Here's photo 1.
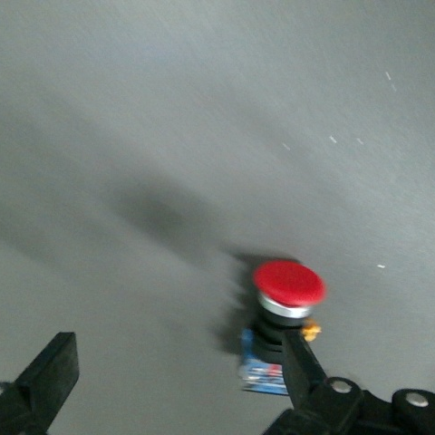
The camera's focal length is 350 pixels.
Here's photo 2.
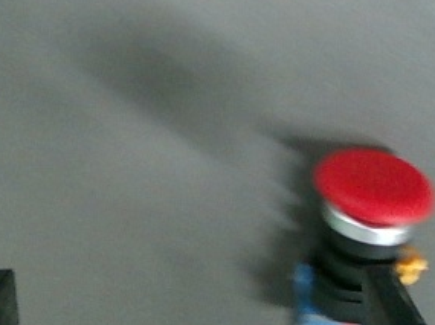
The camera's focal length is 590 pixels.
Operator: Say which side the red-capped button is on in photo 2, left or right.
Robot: Right.
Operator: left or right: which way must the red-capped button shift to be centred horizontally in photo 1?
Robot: Left.
